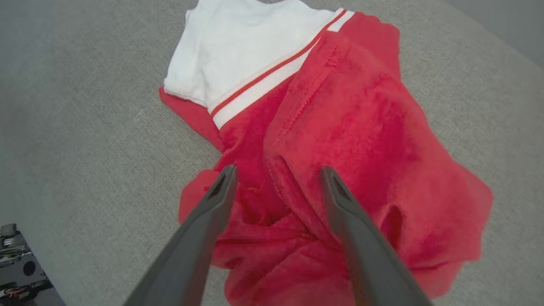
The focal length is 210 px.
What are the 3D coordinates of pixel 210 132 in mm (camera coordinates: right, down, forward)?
(-46, -14, 158)

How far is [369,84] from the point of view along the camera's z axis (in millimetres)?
121

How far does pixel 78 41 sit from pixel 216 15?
0.516ft

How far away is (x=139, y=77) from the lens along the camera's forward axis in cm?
18.7

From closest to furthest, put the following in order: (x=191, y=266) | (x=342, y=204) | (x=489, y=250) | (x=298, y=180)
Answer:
(x=191, y=266)
(x=342, y=204)
(x=298, y=180)
(x=489, y=250)

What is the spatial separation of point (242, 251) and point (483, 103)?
0.23 meters

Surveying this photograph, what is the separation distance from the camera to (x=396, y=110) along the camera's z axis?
116 mm

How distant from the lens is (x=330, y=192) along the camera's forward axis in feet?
0.29

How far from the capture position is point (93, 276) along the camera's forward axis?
15.7 cm

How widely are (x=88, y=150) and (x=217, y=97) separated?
0.425 ft

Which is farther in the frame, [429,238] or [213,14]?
[213,14]

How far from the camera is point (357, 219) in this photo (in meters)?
0.08

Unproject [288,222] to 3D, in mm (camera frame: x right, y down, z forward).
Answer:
(9, 40, 116)

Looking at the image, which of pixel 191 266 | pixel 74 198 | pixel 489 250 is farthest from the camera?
pixel 74 198

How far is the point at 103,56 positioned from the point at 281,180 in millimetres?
217

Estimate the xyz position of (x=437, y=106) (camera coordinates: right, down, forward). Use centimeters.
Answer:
(14.0, -3.8, 17.3)

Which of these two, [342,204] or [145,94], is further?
[145,94]

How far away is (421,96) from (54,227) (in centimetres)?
33.2

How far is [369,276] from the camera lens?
0.06 meters

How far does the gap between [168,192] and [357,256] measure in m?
0.14

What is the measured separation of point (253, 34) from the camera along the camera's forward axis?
0.534 feet

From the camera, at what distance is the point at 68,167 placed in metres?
0.18
